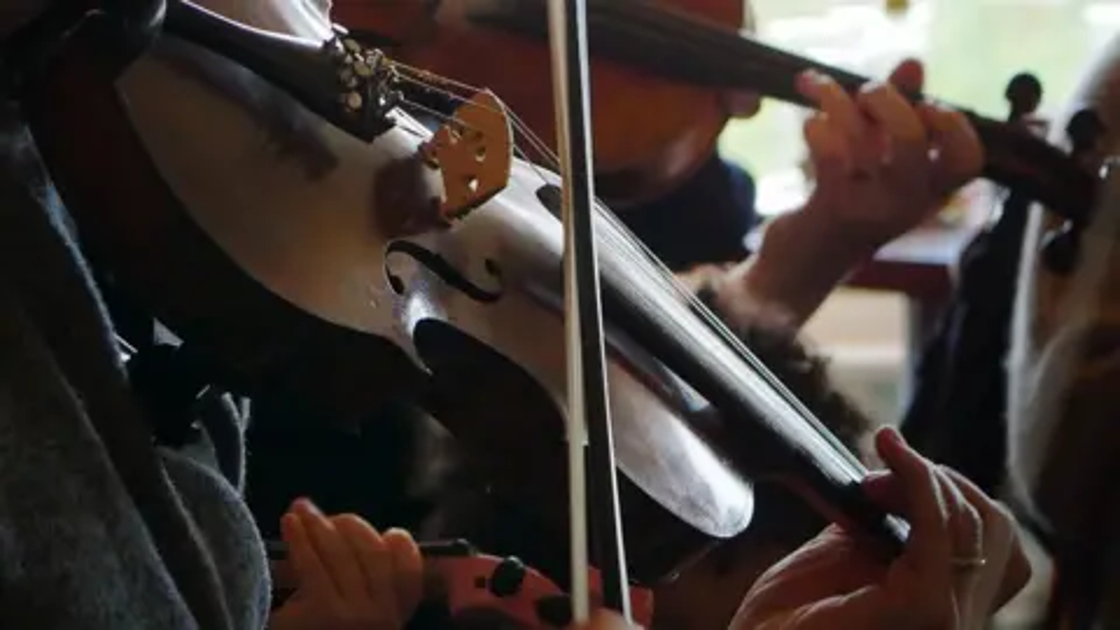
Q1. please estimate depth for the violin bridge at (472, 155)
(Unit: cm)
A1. 81.3 centimeters

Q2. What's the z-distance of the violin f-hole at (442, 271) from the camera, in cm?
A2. 84.2 centimeters

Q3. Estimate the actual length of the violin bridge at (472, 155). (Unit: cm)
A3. 4.4 centimeters

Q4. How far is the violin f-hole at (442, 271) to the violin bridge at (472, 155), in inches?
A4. 1.9 inches

